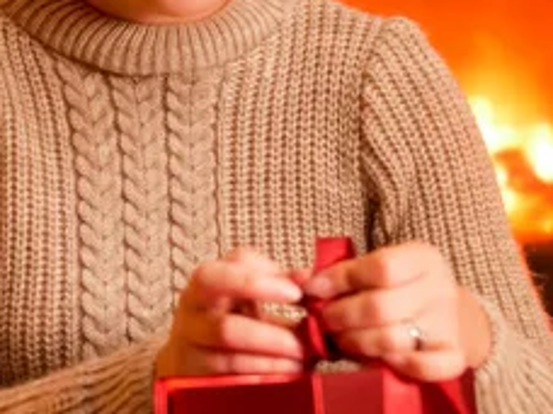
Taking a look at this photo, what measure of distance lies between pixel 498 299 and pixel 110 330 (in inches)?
9.9

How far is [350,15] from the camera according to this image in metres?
1.25

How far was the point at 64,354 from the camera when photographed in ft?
3.85

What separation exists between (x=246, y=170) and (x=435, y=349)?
1.11 ft

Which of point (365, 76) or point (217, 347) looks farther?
point (365, 76)

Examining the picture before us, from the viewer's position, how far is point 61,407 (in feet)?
3.27

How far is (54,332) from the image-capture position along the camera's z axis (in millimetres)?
1171

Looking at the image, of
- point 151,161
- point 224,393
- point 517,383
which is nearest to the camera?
point 224,393

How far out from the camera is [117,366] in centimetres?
99

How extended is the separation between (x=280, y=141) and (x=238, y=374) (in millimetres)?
362

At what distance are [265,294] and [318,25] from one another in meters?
0.40

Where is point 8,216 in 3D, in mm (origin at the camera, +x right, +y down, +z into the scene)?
(-178, 7, 1181)

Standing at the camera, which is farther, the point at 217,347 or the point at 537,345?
the point at 537,345

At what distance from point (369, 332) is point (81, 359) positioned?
0.35 metres

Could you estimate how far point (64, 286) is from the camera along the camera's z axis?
117 cm

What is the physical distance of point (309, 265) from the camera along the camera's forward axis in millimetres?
1204

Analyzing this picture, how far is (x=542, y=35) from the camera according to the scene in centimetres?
247

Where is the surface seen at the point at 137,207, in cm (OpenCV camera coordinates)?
(-9, 0, 120)

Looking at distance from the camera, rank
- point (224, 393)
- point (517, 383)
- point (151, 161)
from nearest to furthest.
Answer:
point (224, 393), point (517, 383), point (151, 161)

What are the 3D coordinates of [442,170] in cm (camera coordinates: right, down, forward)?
(11, -2, 118)

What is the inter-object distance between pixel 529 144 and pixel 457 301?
1563mm

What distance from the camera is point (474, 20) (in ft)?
8.09
